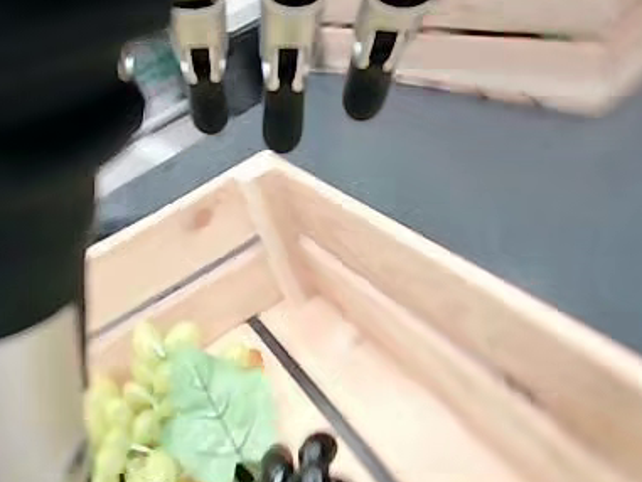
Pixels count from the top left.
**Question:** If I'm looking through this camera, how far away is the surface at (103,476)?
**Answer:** 26.1 centimeters

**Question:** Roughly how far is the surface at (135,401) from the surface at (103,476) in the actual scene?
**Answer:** 4.5 centimeters

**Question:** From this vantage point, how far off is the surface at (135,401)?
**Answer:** 29.5 centimeters

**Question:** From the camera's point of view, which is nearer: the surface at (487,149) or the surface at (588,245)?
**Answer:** the surface at (588,245)

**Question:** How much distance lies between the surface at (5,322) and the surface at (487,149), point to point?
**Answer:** 48.0 centimeters

